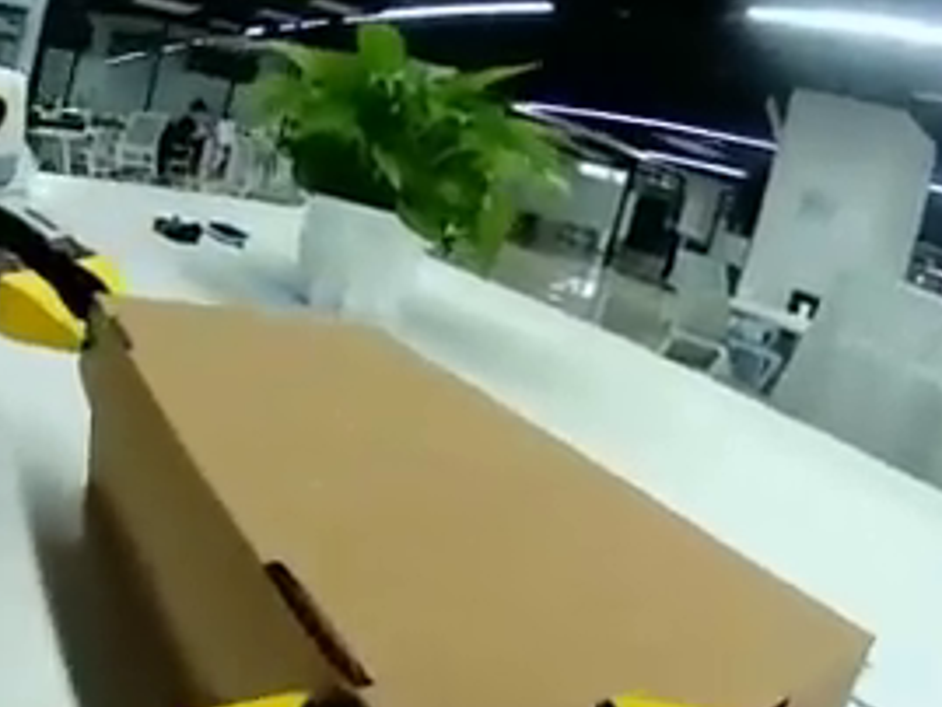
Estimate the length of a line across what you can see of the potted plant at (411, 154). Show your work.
Actual size ~ 25.6 cm
Opposite edges: (303, 188), (523, 119)
Size in the image = sqrt((523 - 303)**2 + (188 - 119)**2) = 231 px
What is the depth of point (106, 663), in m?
0.225
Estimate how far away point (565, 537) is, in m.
0.187
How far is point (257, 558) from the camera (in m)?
0.146
